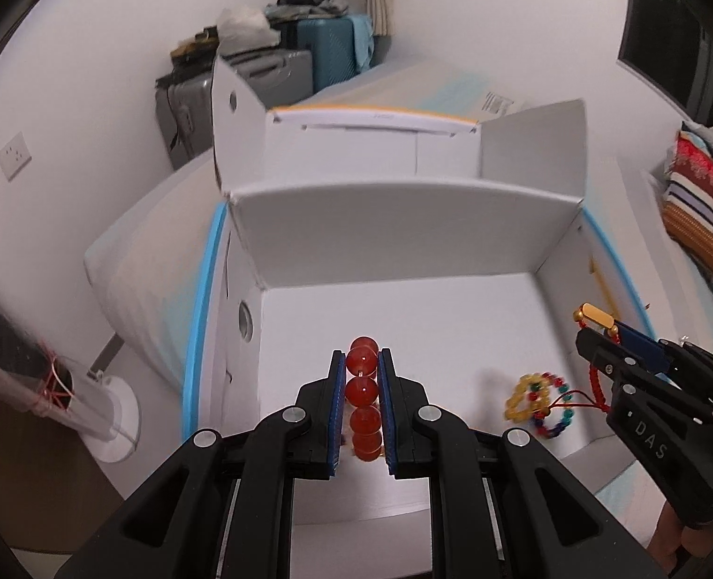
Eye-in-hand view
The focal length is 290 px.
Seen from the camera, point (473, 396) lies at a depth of 23.1 cm.
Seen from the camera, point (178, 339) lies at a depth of 25.7 cm.
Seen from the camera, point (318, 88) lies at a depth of 80.3 cm.
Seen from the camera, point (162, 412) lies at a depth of 66.2 cm.
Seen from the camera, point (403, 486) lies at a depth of 18.7 cm.
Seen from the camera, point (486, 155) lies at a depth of 39.7 cm.
